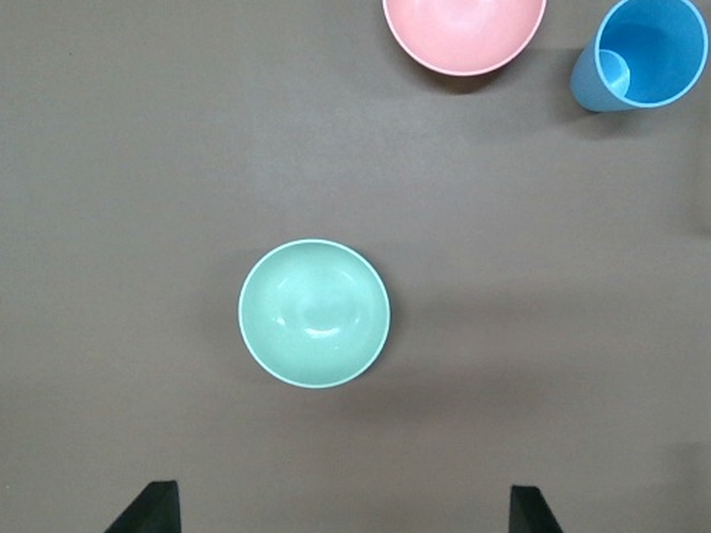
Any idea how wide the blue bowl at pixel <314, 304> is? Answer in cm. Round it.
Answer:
14
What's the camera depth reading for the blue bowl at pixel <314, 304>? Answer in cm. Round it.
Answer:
55
